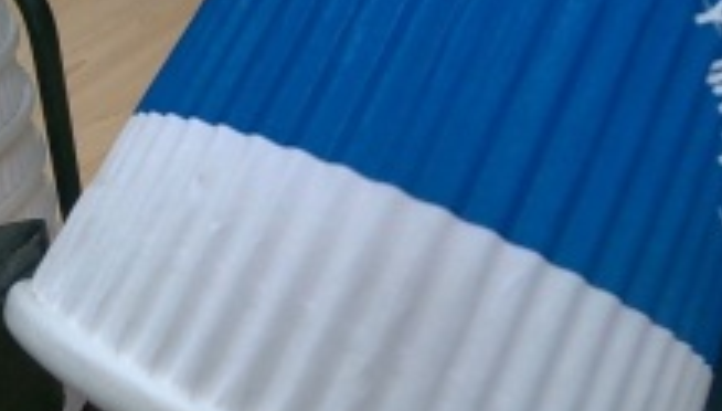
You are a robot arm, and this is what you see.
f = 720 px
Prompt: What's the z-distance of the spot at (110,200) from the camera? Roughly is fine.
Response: I'd say 0.07 metres.

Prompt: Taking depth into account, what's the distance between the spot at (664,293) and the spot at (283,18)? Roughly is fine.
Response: roughly 0.04 metres

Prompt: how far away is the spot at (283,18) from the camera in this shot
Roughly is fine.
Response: I'd say 0.06 metres.

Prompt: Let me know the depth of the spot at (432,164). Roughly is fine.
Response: About 0.06 metres.

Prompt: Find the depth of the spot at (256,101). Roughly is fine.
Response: Roughly 0.06 metres from the viewpoint.

